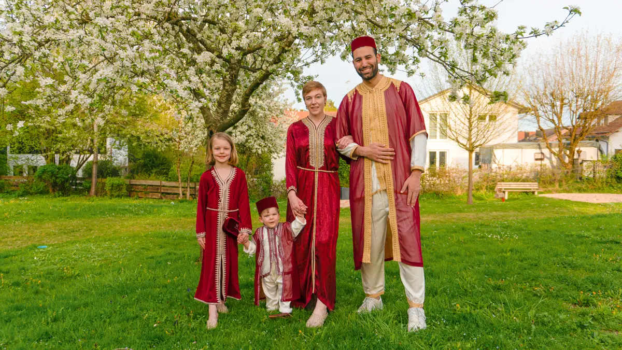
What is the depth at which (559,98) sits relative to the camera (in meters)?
21.1

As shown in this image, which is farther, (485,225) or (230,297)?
(485,225)

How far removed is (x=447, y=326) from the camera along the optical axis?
3.25 m

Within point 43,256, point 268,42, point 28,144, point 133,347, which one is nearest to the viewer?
point 133,347

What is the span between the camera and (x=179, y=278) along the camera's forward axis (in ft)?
16.2

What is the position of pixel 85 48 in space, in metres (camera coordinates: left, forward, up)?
(2.63, 4.36, 1.48)

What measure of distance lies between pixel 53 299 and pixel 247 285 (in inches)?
83.0

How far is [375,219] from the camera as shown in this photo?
10.9ft

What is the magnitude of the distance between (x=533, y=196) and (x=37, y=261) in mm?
17896

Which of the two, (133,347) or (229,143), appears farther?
(229,143)

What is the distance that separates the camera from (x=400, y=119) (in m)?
3.29

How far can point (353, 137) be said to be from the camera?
11.5 ft

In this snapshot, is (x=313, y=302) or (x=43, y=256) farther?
(x=43, y=256)

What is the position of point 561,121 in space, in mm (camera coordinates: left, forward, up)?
(-14408, 21500, 3076)

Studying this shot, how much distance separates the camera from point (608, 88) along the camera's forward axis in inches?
794

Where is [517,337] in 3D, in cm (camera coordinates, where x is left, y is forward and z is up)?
(-169, 305, -133)

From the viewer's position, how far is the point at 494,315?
3.45 metres

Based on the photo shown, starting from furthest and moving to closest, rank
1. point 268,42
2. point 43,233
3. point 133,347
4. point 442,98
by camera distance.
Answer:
point 442,98, point 43,233, point 268,42, point 133,347

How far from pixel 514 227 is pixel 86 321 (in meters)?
8.45

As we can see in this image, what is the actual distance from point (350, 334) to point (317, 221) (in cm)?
102

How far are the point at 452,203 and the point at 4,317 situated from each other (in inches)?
574

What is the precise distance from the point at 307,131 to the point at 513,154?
80.1ft

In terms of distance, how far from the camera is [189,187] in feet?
54.2
